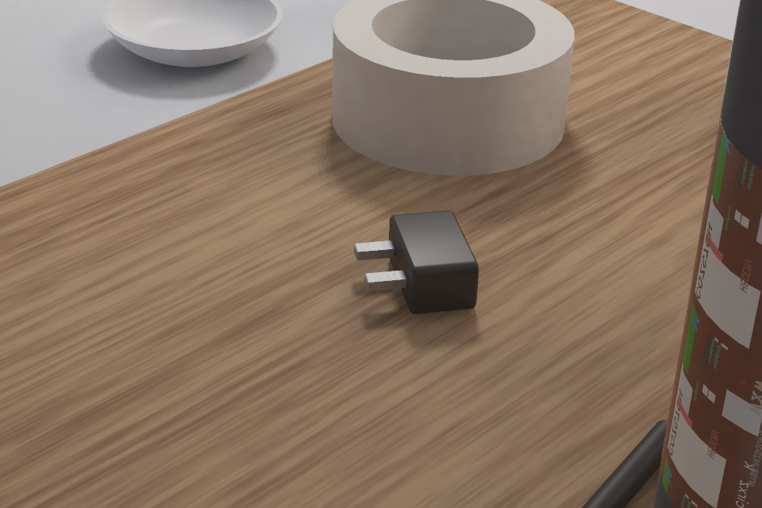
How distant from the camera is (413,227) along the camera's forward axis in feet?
1.780

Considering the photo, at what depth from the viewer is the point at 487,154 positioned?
620mm

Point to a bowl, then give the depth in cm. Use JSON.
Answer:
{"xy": [192, 28], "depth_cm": 74.8}

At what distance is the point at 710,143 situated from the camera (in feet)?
2.154

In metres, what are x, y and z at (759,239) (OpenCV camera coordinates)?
(0.088, -0.003, 0.323)

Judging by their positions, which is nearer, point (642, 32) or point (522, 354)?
point (522, 354)

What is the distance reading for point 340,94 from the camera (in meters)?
0.640

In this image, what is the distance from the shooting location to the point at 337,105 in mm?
646

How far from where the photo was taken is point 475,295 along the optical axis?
52.7 centimetres

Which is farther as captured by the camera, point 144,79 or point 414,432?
point 144,79

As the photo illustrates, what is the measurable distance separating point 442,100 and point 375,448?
0.195 m

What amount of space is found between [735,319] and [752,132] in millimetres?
48

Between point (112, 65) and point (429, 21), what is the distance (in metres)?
0.166

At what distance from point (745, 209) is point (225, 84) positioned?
0.416m

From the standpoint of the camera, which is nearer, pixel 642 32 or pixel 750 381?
pixel 750 381

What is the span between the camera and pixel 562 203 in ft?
1.982

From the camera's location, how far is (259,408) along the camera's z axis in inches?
18.83

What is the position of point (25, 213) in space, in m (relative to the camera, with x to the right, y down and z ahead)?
(-0.150, -0.017, 0.585)
